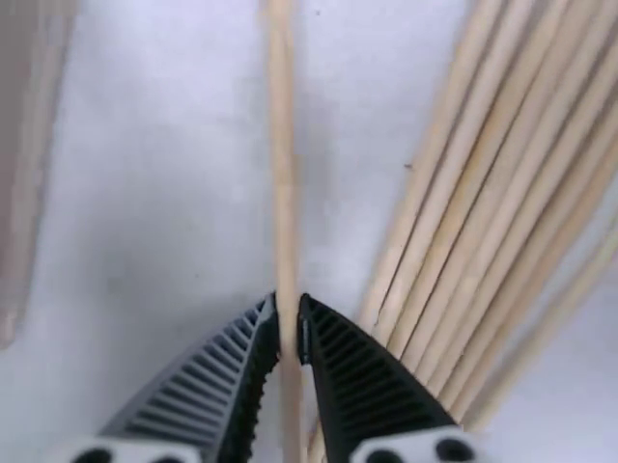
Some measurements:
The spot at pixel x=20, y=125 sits 112mm from the camera.
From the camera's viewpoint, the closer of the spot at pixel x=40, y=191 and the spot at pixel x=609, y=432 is the spot at pixel x=40, y=191.
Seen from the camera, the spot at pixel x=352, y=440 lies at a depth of 84mm.
